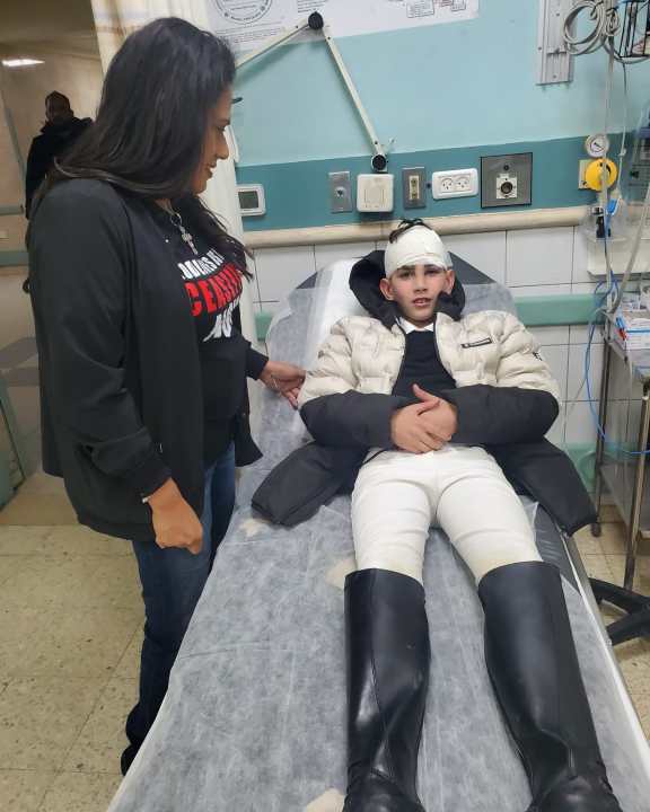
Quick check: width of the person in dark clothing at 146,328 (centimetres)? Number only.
50.0
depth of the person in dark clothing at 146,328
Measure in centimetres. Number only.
170.0
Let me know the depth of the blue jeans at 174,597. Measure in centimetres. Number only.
199.4
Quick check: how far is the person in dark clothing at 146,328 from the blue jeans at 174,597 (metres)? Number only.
0.653
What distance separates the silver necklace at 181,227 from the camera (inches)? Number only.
74.8
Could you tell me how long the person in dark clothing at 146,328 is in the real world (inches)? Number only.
56.4
